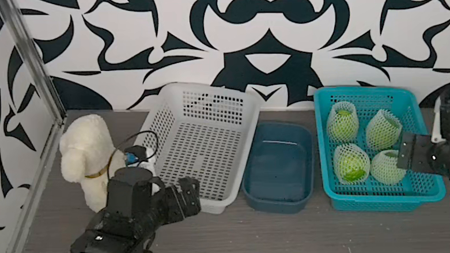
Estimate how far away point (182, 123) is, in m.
1.192
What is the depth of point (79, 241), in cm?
59.7
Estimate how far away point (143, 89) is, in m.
1.213
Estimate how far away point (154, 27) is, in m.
1.071
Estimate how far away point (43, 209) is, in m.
1.039
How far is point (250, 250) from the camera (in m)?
0.972
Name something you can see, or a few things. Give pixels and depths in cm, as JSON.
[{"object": "white foam net sleeve", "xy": [342, 120], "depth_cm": 109.5}]
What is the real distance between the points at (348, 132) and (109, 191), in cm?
67.9
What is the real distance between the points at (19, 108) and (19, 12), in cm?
22.7
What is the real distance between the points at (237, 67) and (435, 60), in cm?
52.3
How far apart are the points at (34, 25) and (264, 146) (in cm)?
63.6
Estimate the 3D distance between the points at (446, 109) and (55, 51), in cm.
93.4
